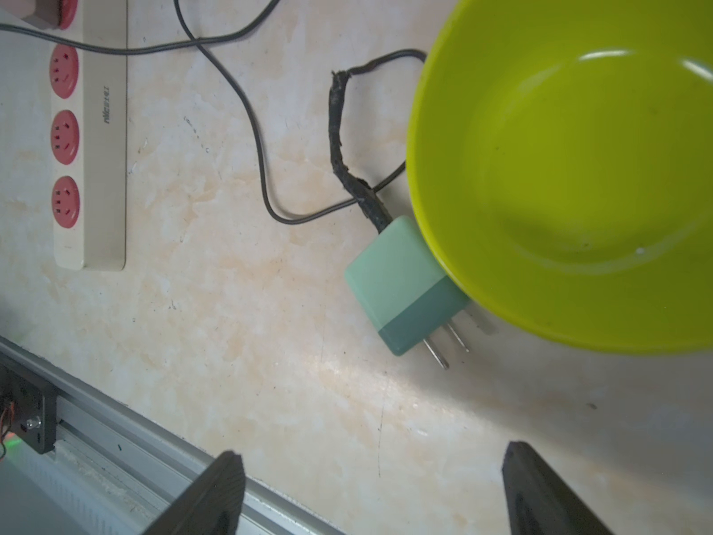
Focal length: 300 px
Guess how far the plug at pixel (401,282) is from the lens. around 12.7 cm
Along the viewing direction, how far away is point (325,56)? around 16.9 cm
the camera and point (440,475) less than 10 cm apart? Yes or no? no
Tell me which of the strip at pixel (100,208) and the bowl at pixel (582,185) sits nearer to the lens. the bowl
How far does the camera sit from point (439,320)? around 12.1 cm
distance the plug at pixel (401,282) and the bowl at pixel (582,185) around 7.5 cm
